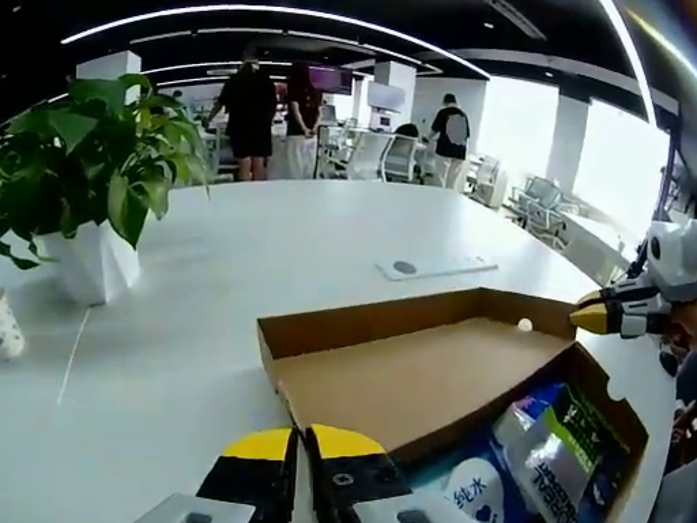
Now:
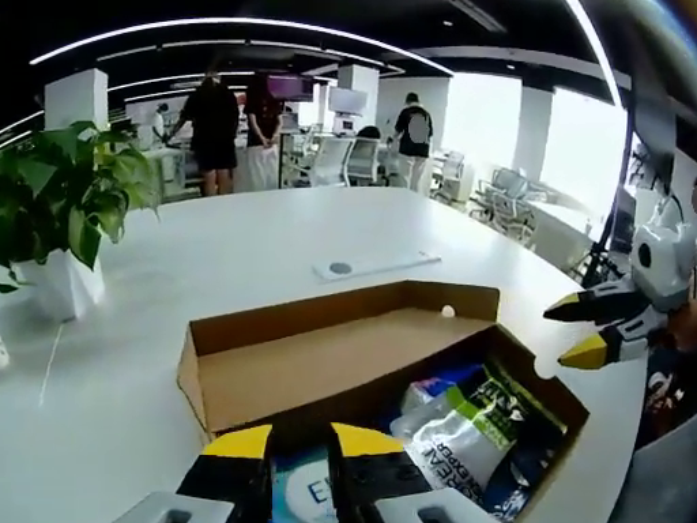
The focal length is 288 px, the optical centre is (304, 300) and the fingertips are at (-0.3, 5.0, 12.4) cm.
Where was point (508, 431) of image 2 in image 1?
[591, 452]
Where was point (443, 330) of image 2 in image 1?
[524, 345]
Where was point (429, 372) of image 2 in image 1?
[525, 391]
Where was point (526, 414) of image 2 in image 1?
[600, 435]
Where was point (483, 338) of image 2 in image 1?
[567, 356]
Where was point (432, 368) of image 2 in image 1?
[528, 387]
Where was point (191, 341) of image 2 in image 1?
[263, 341]
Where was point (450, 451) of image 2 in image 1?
[553, 476]
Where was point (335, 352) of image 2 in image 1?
[419, 363]
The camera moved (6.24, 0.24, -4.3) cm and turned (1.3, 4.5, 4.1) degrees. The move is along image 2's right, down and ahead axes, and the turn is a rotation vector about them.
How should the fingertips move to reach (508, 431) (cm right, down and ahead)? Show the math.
In image 1: (591, 452)
Lens distortion: too large to triangulate
Estimated depth ≈ 17.0 cm
Right of the camera ≈ 16.4 cm
Down from the camera ≈ 10.5 cm
Offset = (right, down, depth) − fingertips = (16.4, 10.5, 17.0) − (-0.3, 5.0, 12.4) = (16.7, 5.5, 4.6) cm
Between the fingers? no
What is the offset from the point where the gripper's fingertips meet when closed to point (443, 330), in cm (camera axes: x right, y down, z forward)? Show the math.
In image 1: (524, 345)
Lens distortion: too large to triangulate
Estimated depth ≈ 27.4 cm
Right of the camera ≈ 14.4 cm
Down from the camera ≈ 3.1 cm
Offset = (right, down, depth) − fingertips = (14.4, 3.1, 27.4) − (-0.3, 5.0, 12.4) = (14.7, -1.9, 15.0) cm
Between the fingers? no
